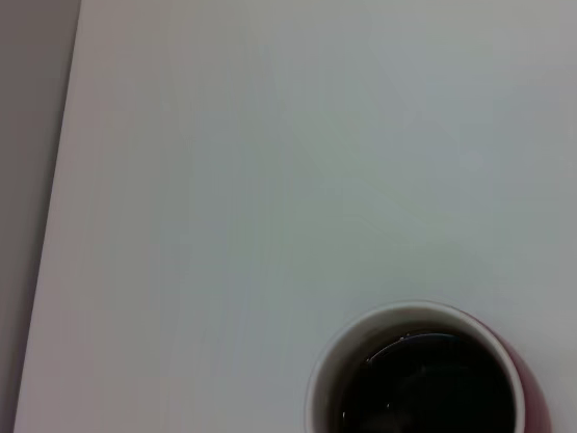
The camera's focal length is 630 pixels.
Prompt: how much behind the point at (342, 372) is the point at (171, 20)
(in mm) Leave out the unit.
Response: 219

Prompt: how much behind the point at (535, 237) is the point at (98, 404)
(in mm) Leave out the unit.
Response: 52

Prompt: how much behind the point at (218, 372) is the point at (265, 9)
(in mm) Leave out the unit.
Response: 102

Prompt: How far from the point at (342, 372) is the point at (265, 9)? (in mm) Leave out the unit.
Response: 286

